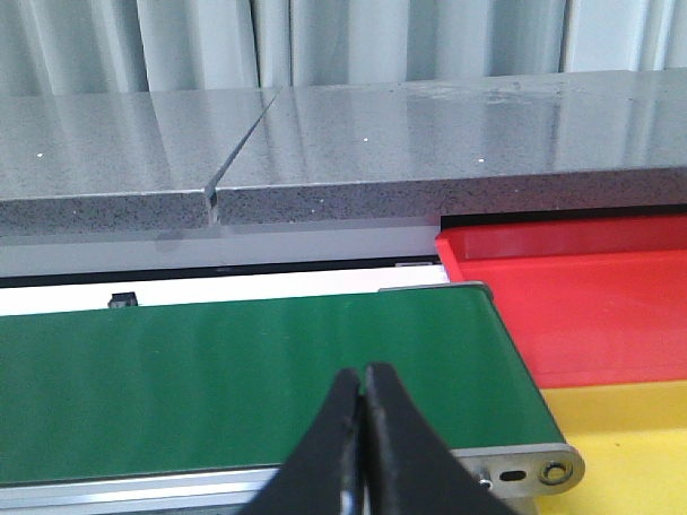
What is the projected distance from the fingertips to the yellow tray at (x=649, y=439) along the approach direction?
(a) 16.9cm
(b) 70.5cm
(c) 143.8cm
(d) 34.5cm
(a)
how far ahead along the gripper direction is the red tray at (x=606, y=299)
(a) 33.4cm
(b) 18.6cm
(a)
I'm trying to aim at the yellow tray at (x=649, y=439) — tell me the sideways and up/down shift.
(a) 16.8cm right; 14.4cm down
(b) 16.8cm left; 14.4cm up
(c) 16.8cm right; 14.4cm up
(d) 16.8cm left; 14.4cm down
(a)
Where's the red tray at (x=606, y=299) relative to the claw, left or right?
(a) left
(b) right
(b)
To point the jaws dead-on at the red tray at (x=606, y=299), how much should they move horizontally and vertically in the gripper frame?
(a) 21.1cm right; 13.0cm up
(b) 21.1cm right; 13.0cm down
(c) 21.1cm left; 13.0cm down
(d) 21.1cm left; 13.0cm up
(b)
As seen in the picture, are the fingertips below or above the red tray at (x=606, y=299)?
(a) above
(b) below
(b)
